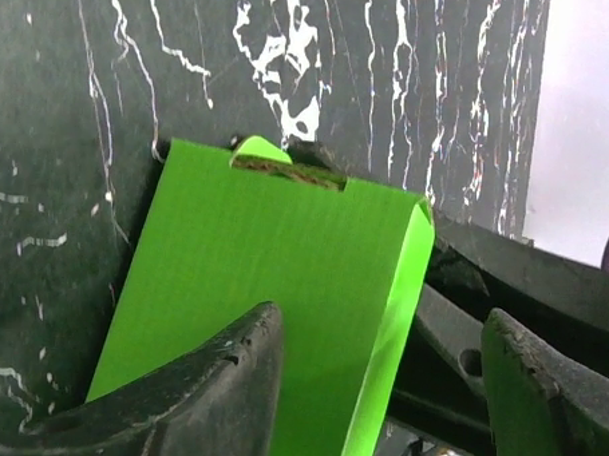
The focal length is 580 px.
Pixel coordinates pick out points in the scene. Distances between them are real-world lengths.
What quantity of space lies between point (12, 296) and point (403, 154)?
0.775 ft

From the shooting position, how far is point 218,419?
94 millimetres

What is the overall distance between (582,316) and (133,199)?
138mm

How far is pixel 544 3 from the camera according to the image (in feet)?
1.898

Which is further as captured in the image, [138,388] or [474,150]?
[474,150]

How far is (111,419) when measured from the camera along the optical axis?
76mm

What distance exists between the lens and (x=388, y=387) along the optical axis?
161 mm

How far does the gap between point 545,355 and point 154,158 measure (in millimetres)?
127

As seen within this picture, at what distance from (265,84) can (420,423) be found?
134 millimetres

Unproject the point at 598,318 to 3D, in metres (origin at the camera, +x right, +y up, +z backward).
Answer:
(0.089, -0.028, -0.164)

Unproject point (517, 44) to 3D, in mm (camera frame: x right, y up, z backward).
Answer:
(197, 170, -515)

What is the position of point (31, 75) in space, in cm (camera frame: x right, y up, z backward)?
(-6.2, 3.5, -14.5)

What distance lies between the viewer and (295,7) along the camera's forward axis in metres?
0.224

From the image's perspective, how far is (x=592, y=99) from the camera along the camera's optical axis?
63.8cm

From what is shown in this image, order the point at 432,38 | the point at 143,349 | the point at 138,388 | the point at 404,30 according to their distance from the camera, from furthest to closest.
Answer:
the point at 432,38
the point at 404,30
the point at 143,349
the point at 138,388

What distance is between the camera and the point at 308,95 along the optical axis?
0.796 ft

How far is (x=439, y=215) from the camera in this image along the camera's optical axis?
0.586 feet

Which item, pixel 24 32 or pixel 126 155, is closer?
pixel 24 32

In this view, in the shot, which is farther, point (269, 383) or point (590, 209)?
point (590, 209)

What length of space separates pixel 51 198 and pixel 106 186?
1.6cm

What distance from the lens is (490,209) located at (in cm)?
54.2

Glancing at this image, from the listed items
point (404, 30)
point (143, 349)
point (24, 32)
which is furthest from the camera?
point (404, 30)

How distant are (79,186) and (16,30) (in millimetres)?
40
